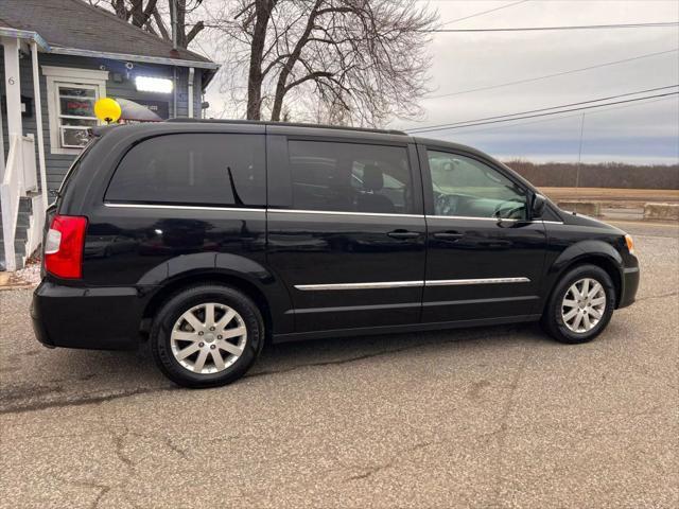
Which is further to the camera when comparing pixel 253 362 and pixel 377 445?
pixel 253 362

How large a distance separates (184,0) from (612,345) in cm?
1898

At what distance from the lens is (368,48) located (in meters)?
17.8

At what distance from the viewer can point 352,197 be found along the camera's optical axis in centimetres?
371

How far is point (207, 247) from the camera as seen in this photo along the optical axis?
3.33 m

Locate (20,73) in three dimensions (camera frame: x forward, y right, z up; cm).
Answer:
(981, -616, 349)

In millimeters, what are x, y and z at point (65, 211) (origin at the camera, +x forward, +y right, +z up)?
(3127, -1687, 264)

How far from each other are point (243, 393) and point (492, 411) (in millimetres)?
1627

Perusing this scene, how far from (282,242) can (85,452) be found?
1.68m

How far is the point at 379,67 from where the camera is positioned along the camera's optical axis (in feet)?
58.9

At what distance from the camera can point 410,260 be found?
381 cm

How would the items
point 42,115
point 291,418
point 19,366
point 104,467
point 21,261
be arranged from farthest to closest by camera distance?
point 42,115, point 21,261, point 19,366, point 291,418, point 104,467

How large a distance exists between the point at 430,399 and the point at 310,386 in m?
0.83

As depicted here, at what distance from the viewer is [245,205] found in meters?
3.44

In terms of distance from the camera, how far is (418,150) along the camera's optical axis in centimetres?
396

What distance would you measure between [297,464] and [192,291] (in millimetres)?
1349

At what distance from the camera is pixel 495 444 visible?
9.32 feet

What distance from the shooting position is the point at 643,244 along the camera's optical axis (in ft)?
36.9

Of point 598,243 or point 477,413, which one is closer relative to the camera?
point 477,413

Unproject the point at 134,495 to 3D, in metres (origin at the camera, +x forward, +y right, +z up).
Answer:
(2.34, -0.95, -1.11)

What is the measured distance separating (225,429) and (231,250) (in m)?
1.13

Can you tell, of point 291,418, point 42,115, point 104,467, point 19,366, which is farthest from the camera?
point 42,115
